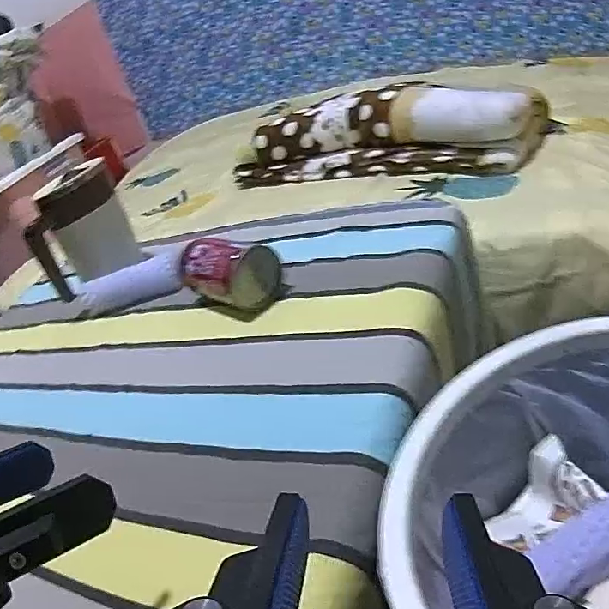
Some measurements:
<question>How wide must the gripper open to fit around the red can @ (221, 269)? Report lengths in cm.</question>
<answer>Approximately 4.6 centimetres.</answer>
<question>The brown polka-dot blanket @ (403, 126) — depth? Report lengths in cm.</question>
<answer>Approximately 72.1 centimetres.</answer>
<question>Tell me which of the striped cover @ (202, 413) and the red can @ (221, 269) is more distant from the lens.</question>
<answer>The red can.</answer>
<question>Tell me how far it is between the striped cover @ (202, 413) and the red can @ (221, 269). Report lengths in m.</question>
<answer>Approximately 0.116 metres.</answer>
